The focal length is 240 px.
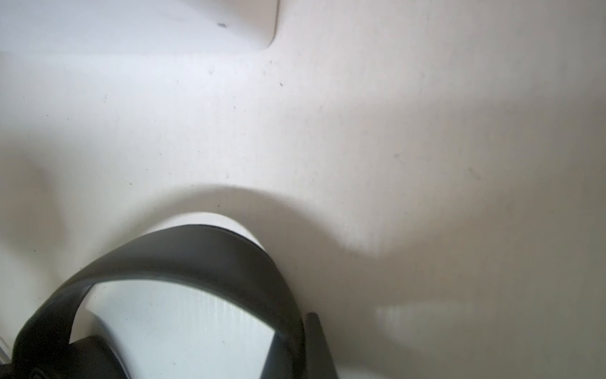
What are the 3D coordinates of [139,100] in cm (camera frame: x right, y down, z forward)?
(-8.8, -4.4, 12.6)

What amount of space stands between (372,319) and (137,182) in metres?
0.139

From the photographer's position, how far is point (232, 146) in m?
0.106

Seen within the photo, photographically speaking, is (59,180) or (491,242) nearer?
(491,242)

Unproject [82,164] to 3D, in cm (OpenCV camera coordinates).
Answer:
(-14.9, -1.5, 15.6)

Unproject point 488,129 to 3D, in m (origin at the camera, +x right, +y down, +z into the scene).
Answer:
(0.054, -0.016, 0.072)

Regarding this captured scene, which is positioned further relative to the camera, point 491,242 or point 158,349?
point 158,349

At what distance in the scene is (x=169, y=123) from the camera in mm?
119

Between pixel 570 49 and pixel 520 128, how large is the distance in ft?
0.065

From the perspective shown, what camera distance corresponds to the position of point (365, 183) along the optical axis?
0.288ft

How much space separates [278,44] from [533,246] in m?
0.103

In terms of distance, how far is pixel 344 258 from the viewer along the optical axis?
9.6 centimetres

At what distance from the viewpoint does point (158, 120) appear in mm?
122

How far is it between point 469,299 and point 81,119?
0.742 ft

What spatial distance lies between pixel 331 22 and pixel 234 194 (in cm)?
7.4

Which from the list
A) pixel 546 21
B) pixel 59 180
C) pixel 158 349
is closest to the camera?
pixel 546 21

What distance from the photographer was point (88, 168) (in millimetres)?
153

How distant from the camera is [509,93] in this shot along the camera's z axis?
70 mm

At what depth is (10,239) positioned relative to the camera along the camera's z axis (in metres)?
0.234

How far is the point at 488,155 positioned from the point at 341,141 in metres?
0.044

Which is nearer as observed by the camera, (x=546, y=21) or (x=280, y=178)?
(x=546, y=21)

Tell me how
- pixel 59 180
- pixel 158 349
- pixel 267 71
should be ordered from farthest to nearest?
pixel 59 180 > pixel 158 349 > pixel 267 71

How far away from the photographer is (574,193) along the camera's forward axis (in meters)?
0.068
